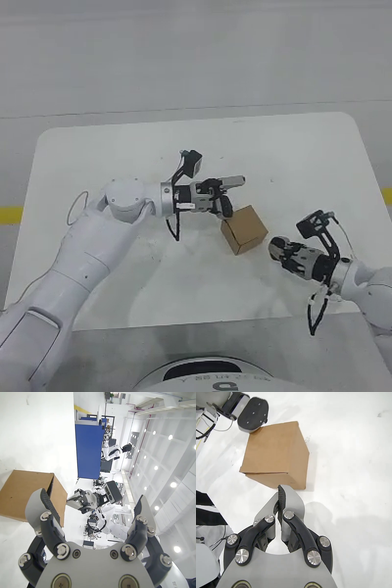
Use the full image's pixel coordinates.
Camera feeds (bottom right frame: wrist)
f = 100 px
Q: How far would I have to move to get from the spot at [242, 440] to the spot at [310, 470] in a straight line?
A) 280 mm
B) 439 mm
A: A
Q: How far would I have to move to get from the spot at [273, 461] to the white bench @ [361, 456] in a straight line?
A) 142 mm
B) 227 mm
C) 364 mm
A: A
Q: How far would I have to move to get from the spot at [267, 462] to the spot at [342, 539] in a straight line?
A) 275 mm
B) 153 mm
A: B
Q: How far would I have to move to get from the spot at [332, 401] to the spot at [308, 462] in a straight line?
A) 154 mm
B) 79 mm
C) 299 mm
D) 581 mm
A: A
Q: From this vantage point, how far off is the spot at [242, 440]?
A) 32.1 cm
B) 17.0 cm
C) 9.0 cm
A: A
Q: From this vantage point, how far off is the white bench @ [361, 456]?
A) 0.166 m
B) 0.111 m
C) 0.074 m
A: A
